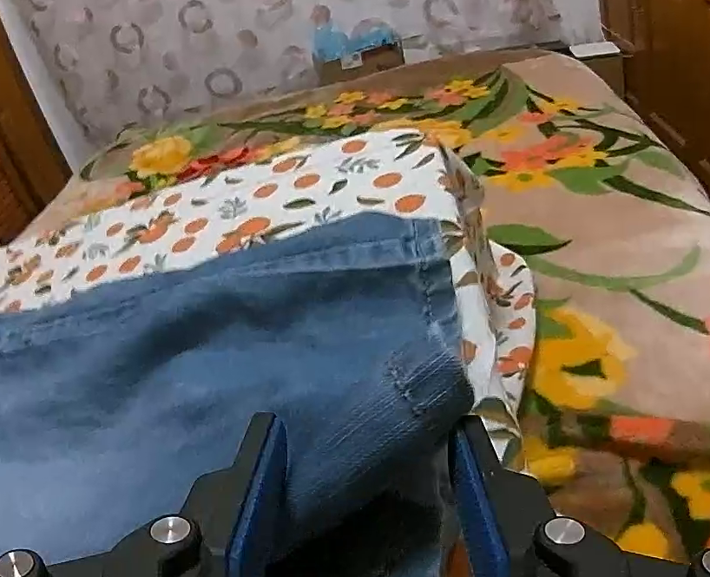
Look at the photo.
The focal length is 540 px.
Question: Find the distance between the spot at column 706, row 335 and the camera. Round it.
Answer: Roughly 0.5 meters

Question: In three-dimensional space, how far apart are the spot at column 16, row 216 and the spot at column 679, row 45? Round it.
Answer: Roughly 2.0 meters

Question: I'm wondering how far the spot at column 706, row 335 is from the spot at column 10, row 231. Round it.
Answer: Roughly 1.6 meters

